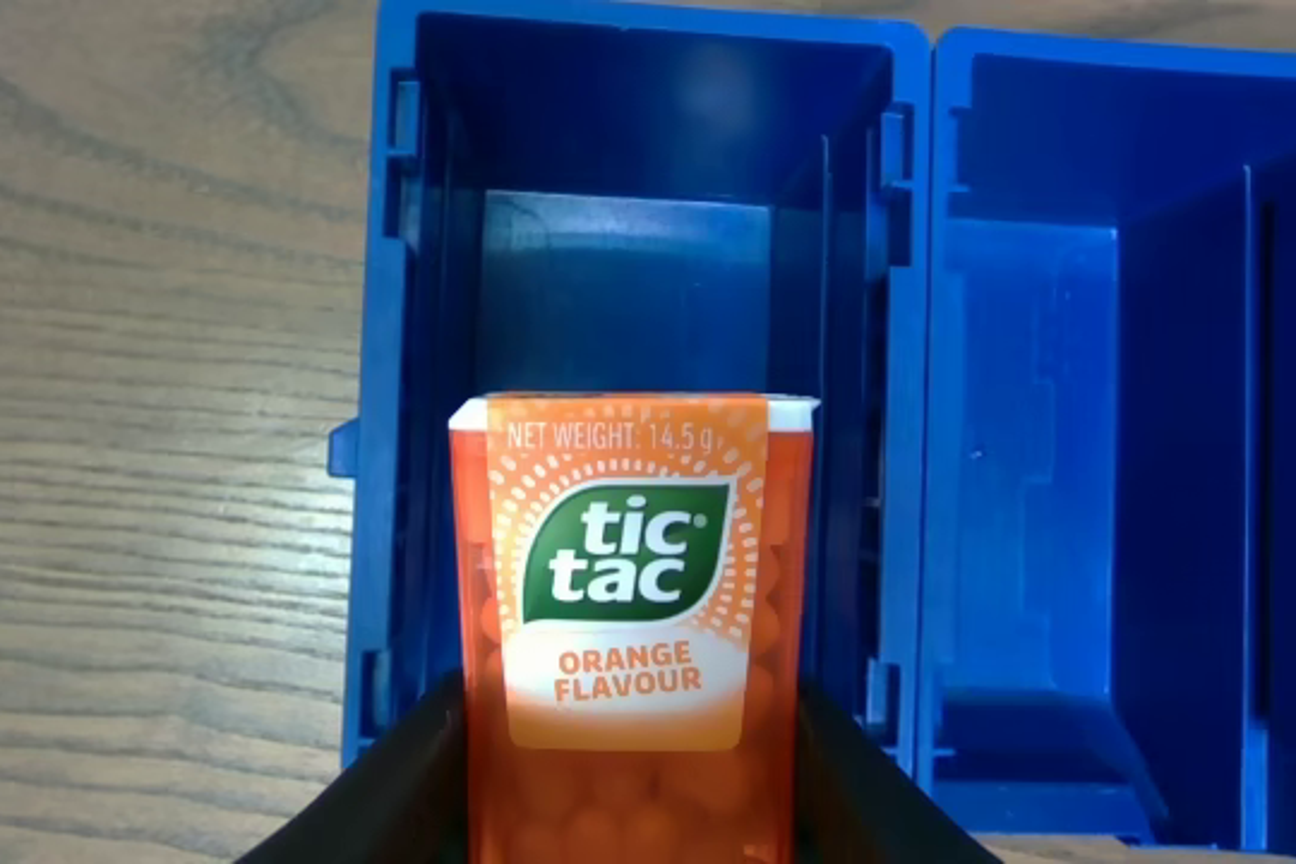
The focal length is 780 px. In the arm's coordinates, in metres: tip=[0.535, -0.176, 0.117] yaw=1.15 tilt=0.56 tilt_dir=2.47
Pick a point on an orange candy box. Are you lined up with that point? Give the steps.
Orange candy box: at (632, 627)
Going straight down, the gripper lands at: (616, 721)
Error right in the picture ≈ 0.000 m
Error up in the picture ≈ 0.015 m
Picture right, in the arm's axes = (cos(yaw), sin(yaw)) = (cos(1.15), sin(1.15)) = (0.408, 0.913)
Picture up, in the arm's axes = (-sin(yaw), cos(yaw)) = (-0.913, 0.408)
Move = error right × picture right + error up × picture up = 0.000 × (0.408, 0.913) + 0.015 × (-0.913, 0.408) = (-0.014, 0.006) m
New position = tip + move = (0.535, -0.176) + (-0.014, 0.006) = (0.521, -0.170) m
Length of the move = √((-0.014)² + 0.006²) = 0.015 m
Lined up (within 0.02 m)? 0.015 < 0.02, so yes
